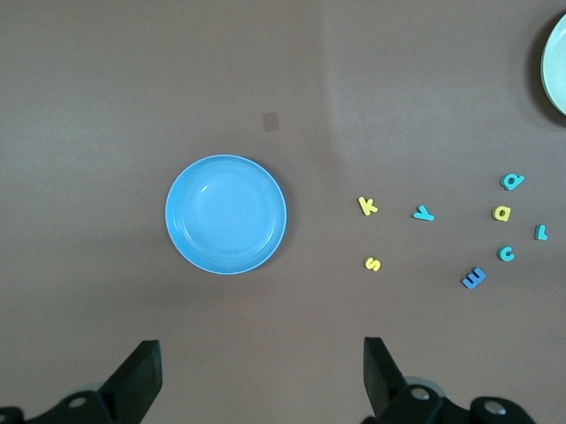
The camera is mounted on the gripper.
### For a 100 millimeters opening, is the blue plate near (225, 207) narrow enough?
No

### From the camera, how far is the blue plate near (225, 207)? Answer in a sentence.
The distance between the lens and the blue plate near (225, 207) is 0.575 meters.

